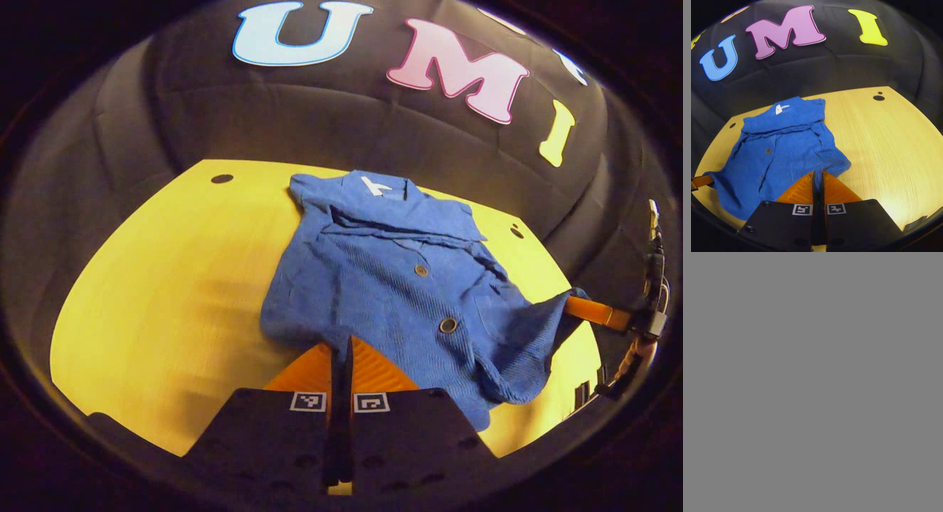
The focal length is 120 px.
Which of these two is further from the camera: the small white label seen at (x=779, y=109), the spot at pixel (x=721, y=126)? spot at pixel (x=721, y=126)
Say the depth of the spot at pixel (x=814, y=45). (in centimeters) Digits only. 38
Looking at this photo, what's the depth of the spot at pixel (x=860, y=105), in centimeters? Digits only. 42
What's the distance to the spot at pixel (x=864, y=156) from the camera position, in centimeters? Digits only. 24
